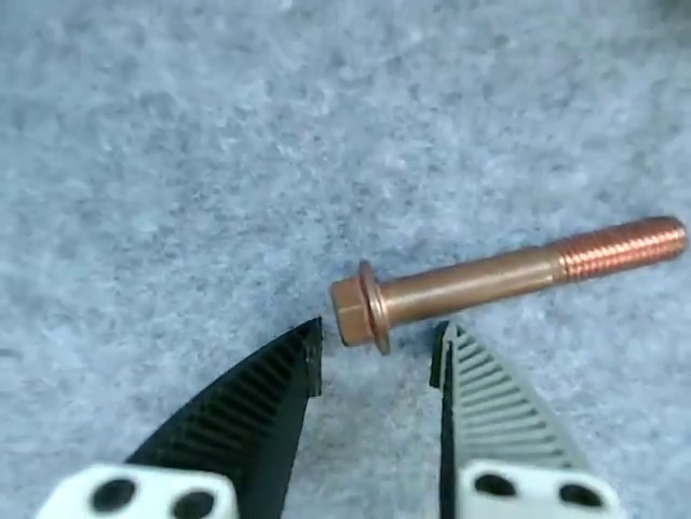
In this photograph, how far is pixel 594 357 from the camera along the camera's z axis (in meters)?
0.148

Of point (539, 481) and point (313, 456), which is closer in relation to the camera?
point (539, 481)

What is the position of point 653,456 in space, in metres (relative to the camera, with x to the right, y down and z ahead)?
(0.111, 0.071, 0.171)

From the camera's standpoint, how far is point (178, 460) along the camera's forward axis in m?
0.082

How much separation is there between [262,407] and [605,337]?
10.4 centimetres

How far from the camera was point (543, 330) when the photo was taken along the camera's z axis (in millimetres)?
143

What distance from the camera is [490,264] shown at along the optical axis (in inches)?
5.17

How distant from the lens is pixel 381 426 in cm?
16.0

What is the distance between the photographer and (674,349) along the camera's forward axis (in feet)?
0.481

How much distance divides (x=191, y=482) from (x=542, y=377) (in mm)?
116

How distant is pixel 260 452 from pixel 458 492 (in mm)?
35

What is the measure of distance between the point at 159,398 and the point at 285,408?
8.0 cm

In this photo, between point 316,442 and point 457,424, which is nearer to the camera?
point 457,424

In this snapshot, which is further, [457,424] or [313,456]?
[313,456]

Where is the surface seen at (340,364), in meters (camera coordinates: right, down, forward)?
(0.001, 0.033, 0.148)

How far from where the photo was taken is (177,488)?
7.2cm

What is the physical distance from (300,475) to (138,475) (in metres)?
0.108

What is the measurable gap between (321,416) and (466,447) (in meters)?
0.082

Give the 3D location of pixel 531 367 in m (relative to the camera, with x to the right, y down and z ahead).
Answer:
(0.059, 0.034, 0.149)

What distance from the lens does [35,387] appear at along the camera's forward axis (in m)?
0.162

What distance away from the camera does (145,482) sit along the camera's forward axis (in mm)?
72
